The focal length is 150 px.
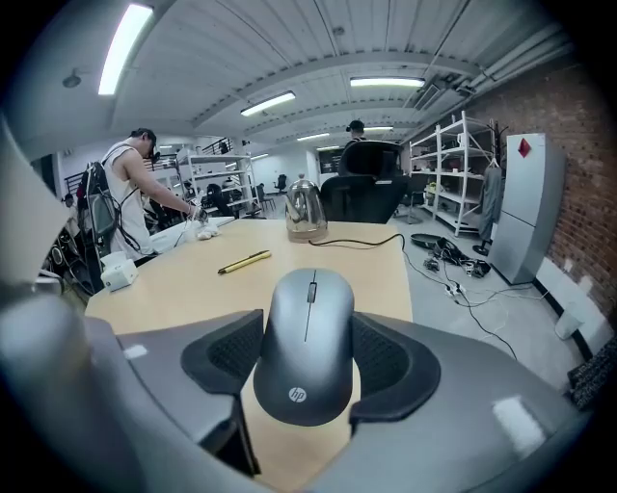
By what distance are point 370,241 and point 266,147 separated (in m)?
5.908

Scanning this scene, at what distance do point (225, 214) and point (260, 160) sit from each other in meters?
4.407

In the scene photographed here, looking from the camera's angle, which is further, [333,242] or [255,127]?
[255,127]

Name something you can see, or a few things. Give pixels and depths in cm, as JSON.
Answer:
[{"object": "computer mouse", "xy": [308, 343], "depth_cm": 7.8}]

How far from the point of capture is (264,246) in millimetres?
522

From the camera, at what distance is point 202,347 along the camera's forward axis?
0.150 ft

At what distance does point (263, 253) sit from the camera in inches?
17.18

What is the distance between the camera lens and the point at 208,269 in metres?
0.403

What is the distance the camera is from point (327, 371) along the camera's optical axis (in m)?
0.068

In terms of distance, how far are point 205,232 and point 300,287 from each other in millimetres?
785

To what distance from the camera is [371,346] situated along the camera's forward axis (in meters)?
0.066

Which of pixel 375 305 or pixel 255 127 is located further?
pixel 255 127

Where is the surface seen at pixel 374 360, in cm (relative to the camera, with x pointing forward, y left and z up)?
(6.2, -3.6, -6.5)

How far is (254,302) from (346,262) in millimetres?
241

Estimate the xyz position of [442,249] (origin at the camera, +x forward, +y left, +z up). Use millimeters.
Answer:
(1401, -1618, -103)

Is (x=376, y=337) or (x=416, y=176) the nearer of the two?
(x=376, y=337)

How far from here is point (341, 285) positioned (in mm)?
102

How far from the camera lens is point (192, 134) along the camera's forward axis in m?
2.521
